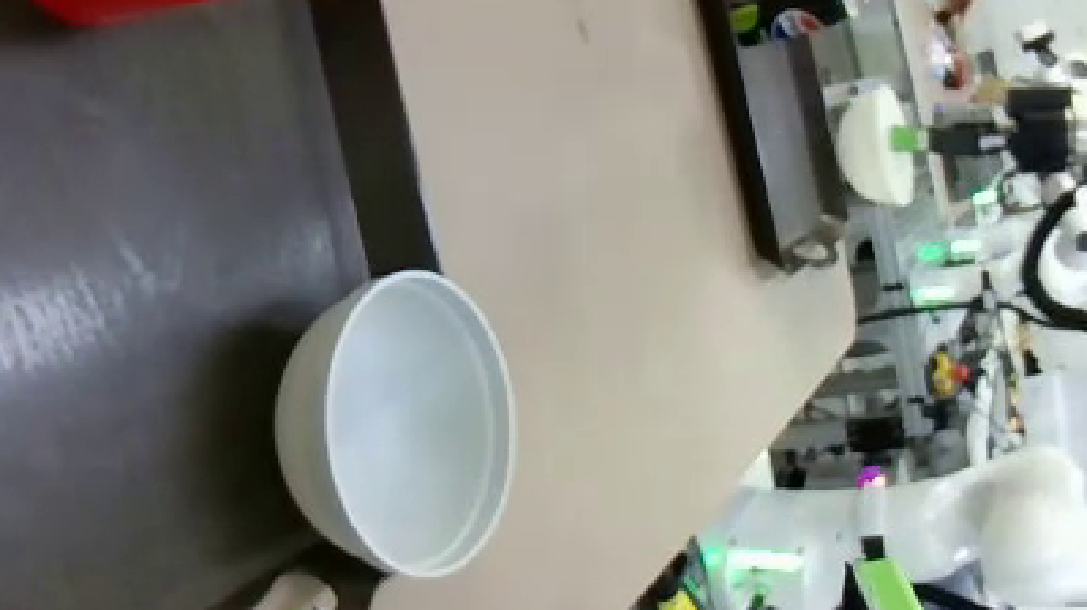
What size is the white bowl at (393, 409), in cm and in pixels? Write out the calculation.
Physical span ~ 11.4 cm
Edges: (395, 276), (395, 573)
Apparent span = 573 - 276 = 297 px
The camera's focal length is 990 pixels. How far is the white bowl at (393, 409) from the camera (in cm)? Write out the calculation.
Distance from the camera = focal length * physical span / apparent span = 990 * 11.4 / 297 = 38.0 cm
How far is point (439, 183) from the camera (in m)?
0.498
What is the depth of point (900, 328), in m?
3.189
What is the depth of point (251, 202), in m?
0.379
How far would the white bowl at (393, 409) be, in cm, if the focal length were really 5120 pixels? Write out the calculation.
Distance from the camera = focal length * physical span / apparent span = 5120 * 11.4 / 297 = 196.5 cm
